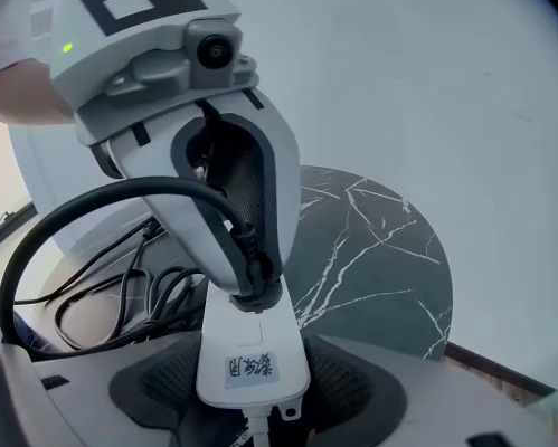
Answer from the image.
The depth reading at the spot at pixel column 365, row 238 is nineteen centimetres.
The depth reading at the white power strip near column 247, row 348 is six centimetres.
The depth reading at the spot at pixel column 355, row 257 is seventeen centimetres.
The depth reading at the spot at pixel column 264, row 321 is seven centimetres.
